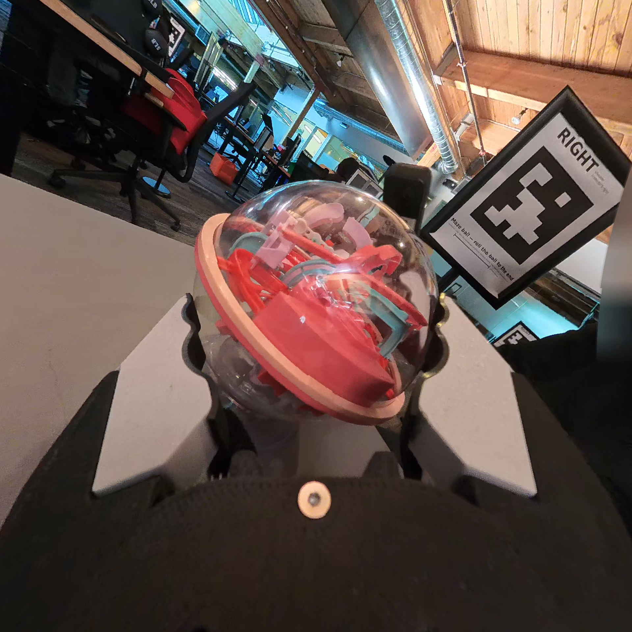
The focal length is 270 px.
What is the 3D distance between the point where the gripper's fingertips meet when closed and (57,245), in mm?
205

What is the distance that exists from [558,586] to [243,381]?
0.361ft

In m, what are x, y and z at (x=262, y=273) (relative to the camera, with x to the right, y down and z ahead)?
(-0.023, -0.018, 0.114)

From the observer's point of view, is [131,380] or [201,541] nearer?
[201,541]

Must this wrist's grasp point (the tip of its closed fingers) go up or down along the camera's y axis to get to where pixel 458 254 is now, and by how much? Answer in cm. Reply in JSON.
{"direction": "up", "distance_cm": 11.4}

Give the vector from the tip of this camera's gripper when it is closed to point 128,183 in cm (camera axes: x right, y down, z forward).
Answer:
(-112.6, -77.7, 143.8)

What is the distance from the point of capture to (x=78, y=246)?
0.699 feet

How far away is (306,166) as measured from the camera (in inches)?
89.80

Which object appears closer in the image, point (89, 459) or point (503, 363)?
point (89, 459)

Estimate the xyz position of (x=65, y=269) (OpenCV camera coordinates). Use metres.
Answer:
(-0.178, -0.033, 0.189)

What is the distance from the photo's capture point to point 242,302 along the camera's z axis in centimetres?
10.8

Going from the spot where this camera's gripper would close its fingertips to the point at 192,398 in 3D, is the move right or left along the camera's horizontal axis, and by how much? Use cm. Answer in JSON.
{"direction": "left", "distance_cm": 3.4}

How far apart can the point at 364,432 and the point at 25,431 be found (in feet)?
0.827

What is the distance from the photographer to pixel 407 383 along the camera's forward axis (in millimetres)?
129

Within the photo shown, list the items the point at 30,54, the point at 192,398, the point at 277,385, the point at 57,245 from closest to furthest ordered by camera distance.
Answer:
1. the point at 192,398
2. the point at 277,385
3. the point at 57,245
4. the point at 30,54

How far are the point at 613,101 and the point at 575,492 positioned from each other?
173.13 inches

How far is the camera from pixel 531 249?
53.4 cm

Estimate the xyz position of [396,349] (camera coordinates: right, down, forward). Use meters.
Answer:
(0.036, 0.015, 0.121)

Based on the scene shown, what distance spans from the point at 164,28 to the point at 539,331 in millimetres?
6227

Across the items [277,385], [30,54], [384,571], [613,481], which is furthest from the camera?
[30,54]

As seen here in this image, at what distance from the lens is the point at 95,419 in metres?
0.068

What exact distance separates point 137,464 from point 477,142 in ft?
20.102

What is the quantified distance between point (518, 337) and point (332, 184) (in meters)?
2.740

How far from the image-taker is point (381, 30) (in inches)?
132.79

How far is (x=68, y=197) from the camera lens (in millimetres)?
1407

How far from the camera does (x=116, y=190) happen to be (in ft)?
5.855

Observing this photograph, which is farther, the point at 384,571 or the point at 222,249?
the point at 222,249
